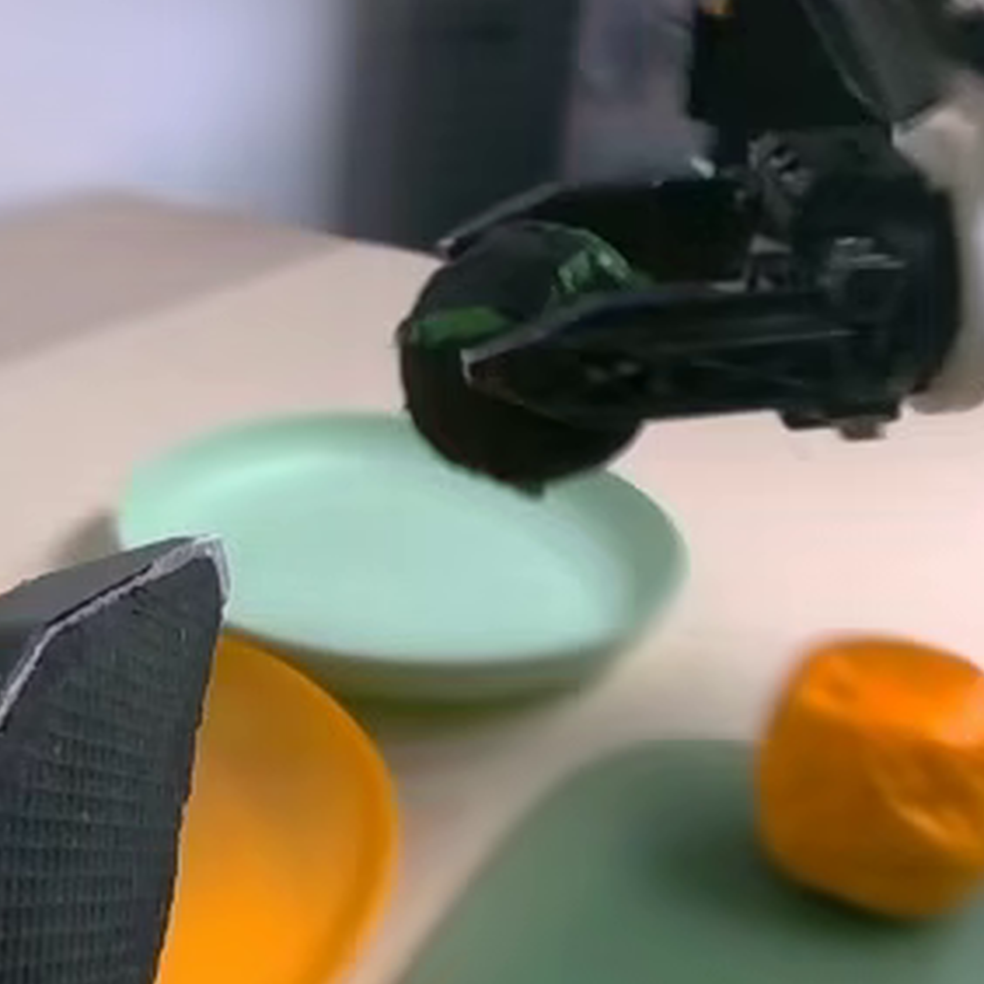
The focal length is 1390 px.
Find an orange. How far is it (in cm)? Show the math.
Position in the image: (895, 800)
Endpoints: (852, 906), (937, 651)
Span in pixels = √((937 - 852)² + (906 - 651)²) = 269 px
Real span ≈ 6.6 cm
Distance from the camera = focal length × real span / span in pixels = 1390 × 6.6 / 269 = 34.1 cm
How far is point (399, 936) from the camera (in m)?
0.313
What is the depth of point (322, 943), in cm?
29.5
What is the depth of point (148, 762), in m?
0.086
